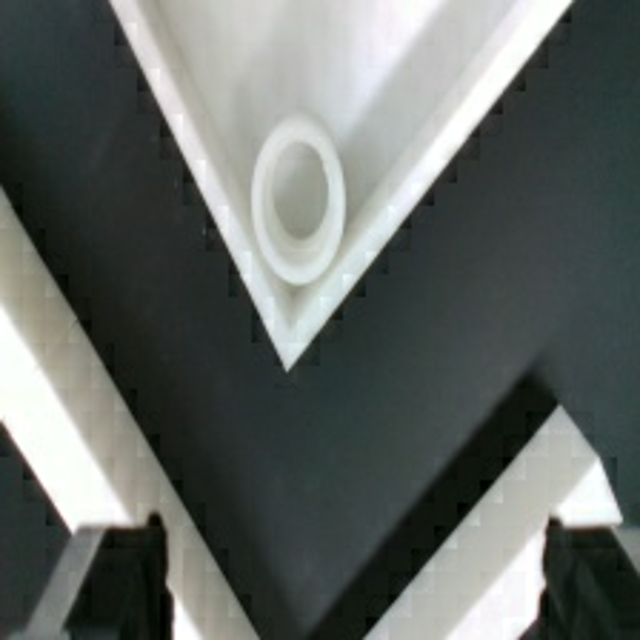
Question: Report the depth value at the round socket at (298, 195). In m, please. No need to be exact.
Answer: Looks like 0.18 metres.

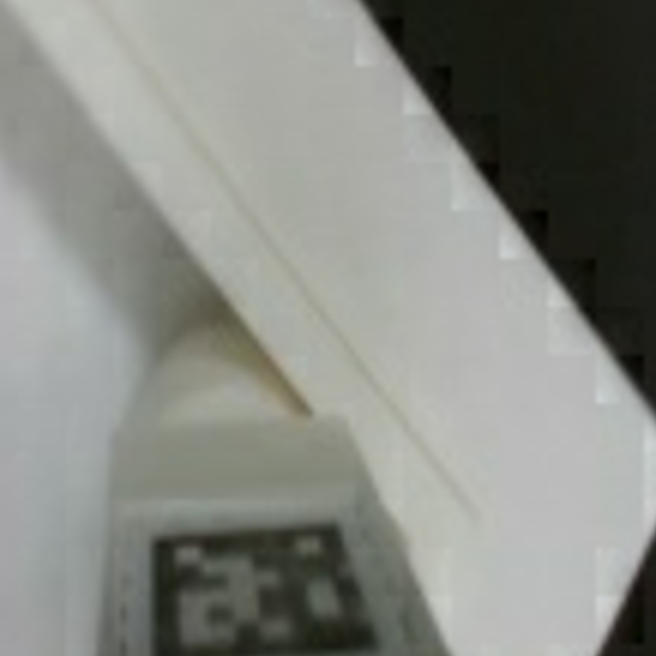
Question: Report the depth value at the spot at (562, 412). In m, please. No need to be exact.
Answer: Looks like 0.13 metres.

